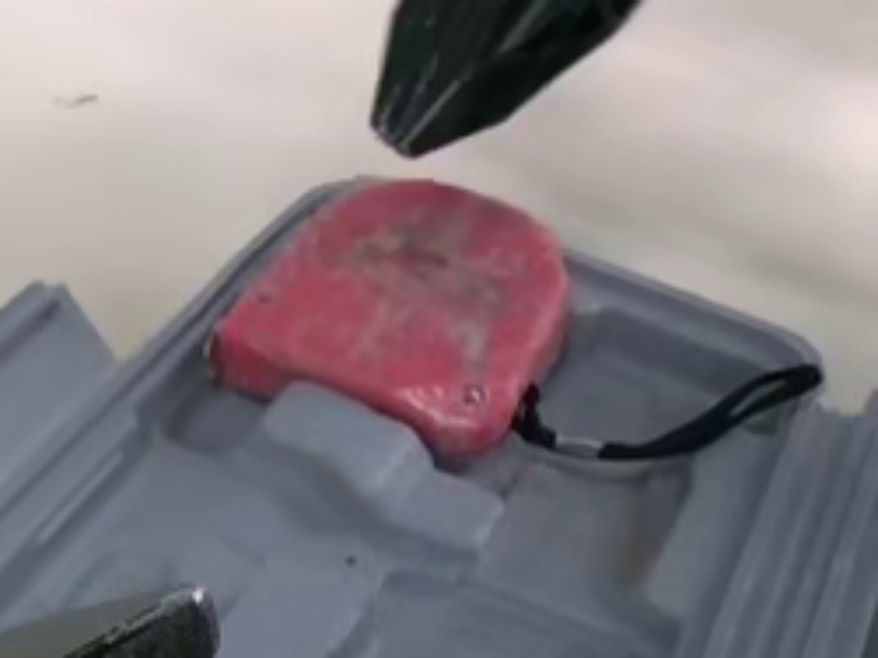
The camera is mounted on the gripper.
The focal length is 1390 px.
[request] How wide do my fingers need to spread to hold the red tape measure, in inches?
[reply] about 2.4 inches
[request] I want to know how far the red tape measure is from the camera. Give it in inches.
[reply] about 10.8 inches
